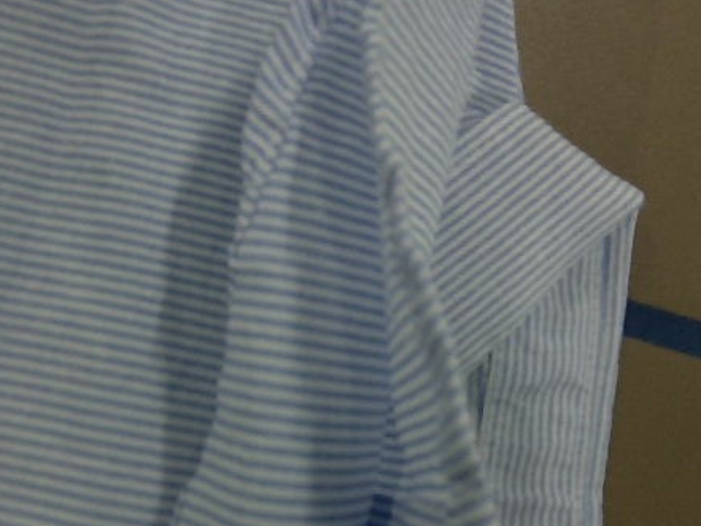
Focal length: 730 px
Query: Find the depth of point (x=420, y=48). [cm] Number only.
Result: 15.8
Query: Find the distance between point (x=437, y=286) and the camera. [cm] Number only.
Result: 16.5
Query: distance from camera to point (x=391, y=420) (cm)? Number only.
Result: 14.7
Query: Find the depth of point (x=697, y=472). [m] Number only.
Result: 0.192
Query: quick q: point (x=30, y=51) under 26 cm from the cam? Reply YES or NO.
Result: YES
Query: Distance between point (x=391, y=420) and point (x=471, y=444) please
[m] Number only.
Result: 0.019
